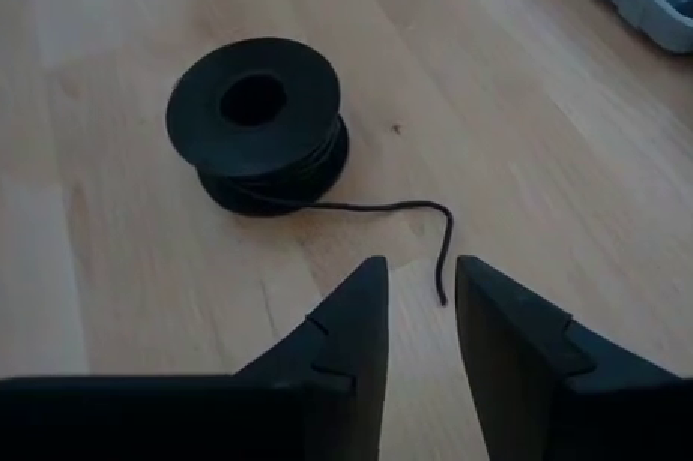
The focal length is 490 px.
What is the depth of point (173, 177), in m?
0.210
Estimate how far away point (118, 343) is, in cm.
17.5
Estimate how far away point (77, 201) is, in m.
0.206
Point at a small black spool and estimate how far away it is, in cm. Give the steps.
Position in the image: (256, 123)
Edge pixels: (241, 40), (272, 215)
Size in the image = √((272 - 241)² + (215 - 40)²) = 178 px
True size ≈ 7.2 cm
Depth = focal length · true size / size in the image = 490 · 7.2 / 178 = 19.8 cm
